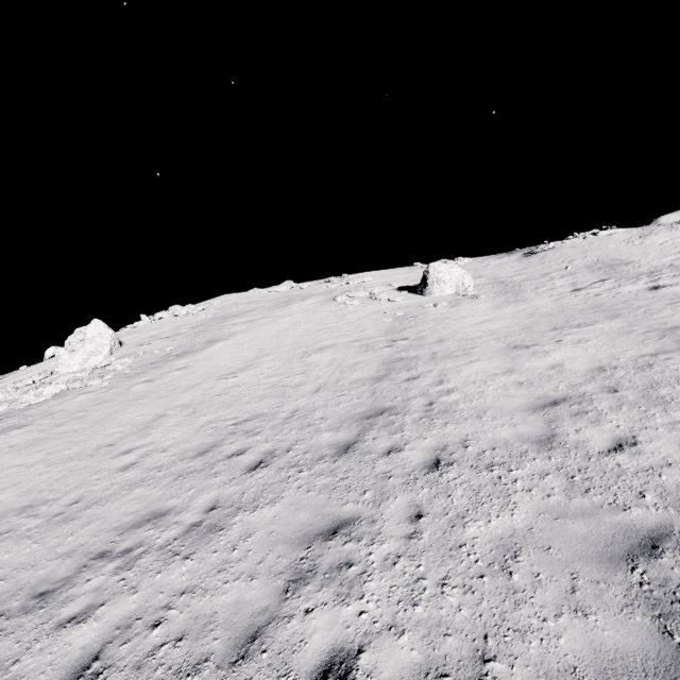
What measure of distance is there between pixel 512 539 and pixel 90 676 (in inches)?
219

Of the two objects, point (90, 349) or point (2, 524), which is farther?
point (90, 349)

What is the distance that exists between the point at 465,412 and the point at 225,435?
22.3 feet

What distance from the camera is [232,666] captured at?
3855mm

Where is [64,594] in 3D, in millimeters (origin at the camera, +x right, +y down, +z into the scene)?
(-4498, 4151, 5547)

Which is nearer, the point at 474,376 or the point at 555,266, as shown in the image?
the point at 474,376

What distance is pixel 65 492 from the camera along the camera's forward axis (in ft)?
28.9

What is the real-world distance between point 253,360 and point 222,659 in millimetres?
13080

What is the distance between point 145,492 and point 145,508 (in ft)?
2.40

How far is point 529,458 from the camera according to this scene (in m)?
6.16

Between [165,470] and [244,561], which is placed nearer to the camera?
[244,561]

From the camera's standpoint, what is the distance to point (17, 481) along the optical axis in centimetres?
993

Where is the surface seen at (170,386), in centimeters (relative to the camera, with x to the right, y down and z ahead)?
(-763, 208, 1530)

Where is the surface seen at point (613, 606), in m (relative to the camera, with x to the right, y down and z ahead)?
(2.84, 2.76, 3.53)

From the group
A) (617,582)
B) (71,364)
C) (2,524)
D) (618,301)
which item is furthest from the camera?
(71,364)

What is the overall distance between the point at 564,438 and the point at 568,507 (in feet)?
6.41

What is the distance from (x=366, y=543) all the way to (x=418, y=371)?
7241 mm

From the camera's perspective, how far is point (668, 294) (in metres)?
13.9

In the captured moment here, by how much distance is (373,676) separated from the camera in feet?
11.3

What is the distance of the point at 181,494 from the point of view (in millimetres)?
7594

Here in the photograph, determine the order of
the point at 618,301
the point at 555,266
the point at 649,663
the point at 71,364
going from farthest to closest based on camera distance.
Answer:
the point at 555,266 > the point at 71,364 > the point at 618,301 > the point at 649,663

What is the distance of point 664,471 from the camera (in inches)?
203

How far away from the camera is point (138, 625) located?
465 cm
